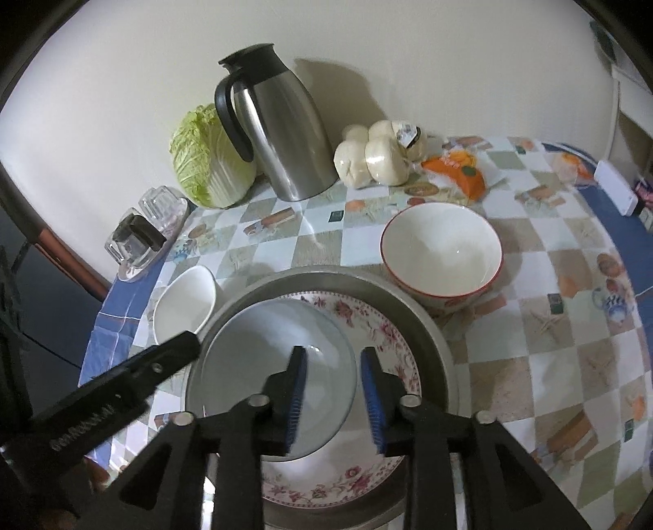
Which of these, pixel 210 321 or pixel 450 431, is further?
pixel 210 321

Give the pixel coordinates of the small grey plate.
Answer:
[278,367]

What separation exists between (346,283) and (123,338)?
462 mm

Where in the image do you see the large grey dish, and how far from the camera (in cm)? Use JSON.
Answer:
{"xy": [433, 338], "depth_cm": 17.0}

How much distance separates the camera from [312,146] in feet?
1.14

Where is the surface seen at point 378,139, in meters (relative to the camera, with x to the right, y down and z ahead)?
(0.069, -0.217, 0.317)

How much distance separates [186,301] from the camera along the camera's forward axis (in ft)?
1.01

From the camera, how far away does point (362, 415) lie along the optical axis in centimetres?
18.2

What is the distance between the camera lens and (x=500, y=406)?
6.56 inches

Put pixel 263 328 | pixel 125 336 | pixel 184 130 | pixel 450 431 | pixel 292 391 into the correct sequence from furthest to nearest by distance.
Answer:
pixel 125 336
pixel 184 130
pixel 263 328
pixel 292 391
pixel 450 431

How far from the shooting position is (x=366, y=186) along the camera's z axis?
369 millimetres

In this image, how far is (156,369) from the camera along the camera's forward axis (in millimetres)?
101

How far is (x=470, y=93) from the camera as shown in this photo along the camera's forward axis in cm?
30.7

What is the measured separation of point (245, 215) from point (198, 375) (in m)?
0.32

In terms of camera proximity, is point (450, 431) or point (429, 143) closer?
point (450, 431)

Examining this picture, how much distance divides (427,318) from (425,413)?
0.12 m

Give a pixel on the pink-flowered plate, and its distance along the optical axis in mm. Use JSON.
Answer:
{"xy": [380, 334], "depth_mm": 197}

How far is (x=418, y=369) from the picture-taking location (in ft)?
0.55

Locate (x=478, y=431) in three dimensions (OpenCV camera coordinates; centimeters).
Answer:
(4.6, 4.5, 5.9)

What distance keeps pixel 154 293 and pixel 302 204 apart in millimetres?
332
